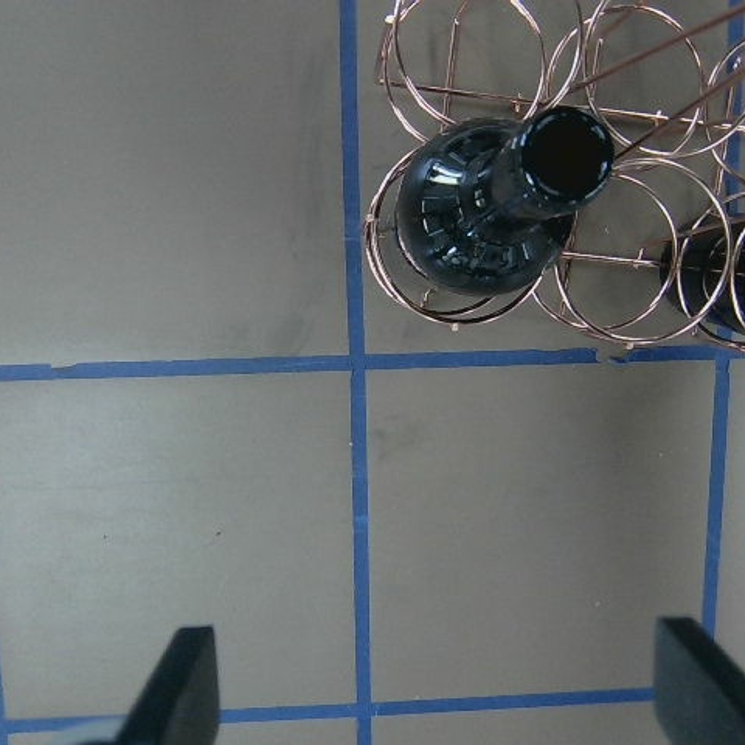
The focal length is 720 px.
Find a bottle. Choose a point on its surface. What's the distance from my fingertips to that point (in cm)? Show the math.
Where the fingertips would meet: at (431, 637), depth ~ 16.0 cm
Bottle: at (492, 193), depth ~ 23.6 cm
Forward = object depth - fingertip depth = 23.6 - 16.0 = 7.6 cm
Right of the fingertips ~ 2.5 cm
Down from the fingertips ~ -11.8 cm
Total distance = sqrt(forward**2 + right**2 + down**2) = sqrt(7.6**2 + 2.5**2 + (-11.8)**2) = 14.3 cm
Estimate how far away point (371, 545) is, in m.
0.472
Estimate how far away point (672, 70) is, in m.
0.436
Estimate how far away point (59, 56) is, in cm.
41.8
